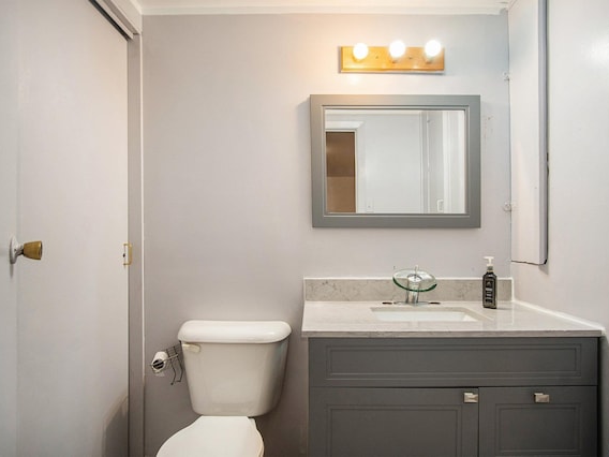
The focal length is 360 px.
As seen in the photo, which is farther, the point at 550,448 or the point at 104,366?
the point at 104,366

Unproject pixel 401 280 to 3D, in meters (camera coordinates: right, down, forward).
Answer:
(0.44, 0.24, 1.64)

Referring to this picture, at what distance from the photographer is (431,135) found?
1.69 metres

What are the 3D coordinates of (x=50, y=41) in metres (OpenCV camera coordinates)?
(-0.85, -0.63, 1.24)

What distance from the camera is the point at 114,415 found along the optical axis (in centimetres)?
161

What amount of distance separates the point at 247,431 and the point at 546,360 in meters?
1.11

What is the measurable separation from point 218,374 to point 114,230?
0.78m

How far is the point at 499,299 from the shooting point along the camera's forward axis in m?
1.70

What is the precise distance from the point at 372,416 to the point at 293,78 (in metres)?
1.46

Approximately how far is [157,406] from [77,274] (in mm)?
791

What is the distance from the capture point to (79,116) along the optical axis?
4.57 feet

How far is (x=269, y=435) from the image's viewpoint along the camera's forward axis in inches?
67.9

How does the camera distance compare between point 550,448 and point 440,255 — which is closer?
point 550,448

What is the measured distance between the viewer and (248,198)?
1736mm

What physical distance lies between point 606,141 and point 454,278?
81 cm

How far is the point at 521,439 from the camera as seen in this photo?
1163mm

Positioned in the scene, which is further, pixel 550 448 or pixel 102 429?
pixel 102 429

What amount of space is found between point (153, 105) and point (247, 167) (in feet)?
1.75

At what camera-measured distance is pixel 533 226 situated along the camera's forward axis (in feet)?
4.91

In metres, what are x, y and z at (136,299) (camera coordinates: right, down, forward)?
(-0.79, 0.34, 1.73)

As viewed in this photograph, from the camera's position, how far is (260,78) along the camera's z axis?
1731 mm
